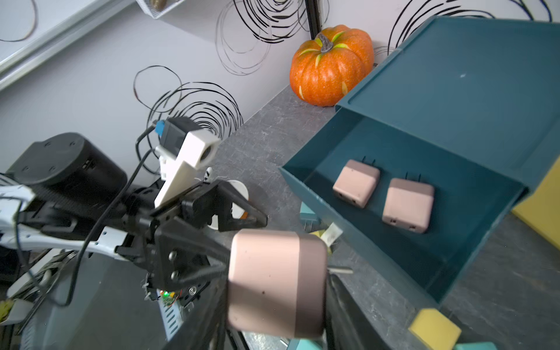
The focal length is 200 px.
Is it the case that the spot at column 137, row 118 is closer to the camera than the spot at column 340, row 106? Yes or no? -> No.
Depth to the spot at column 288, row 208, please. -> In camera coordinates, the spot at column 288, row 208 has a depth of 17.9 inches.
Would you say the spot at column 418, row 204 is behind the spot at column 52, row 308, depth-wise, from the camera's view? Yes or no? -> No.
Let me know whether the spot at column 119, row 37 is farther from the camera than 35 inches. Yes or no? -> No.
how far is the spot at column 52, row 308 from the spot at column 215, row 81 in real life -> The actual distance between the spot at column 215, row 81 and the spot at column 52, row 308 is close to 29.6 inches.
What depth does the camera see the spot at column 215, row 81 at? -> The distance between the camera and the spot at column 215, row 81 comes out to 24.9 inches.
